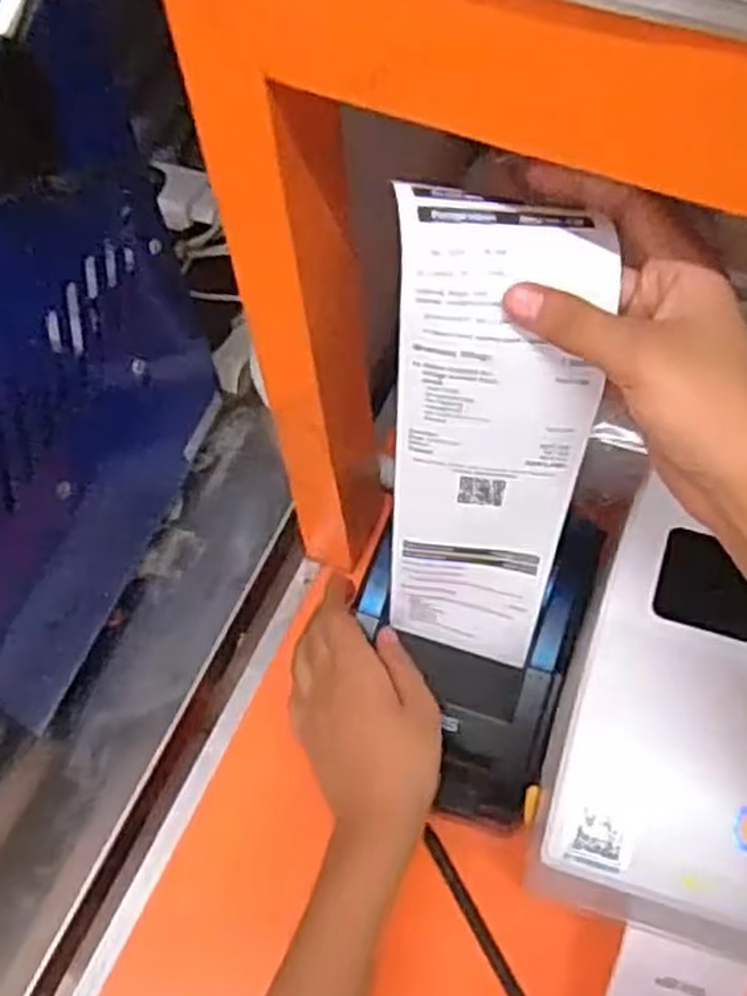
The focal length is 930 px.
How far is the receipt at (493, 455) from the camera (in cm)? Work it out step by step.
Endpoints: (509, 204), (503, 665)
Physical size ≈ 20.9 cm
Size in pixels = √((509 − 503)² + (665 − 204)²) = 461 px
Depth = focal length × physical size ÷ size in pixels = 930 × 20.9 ÷ 461 = 42.2 cm
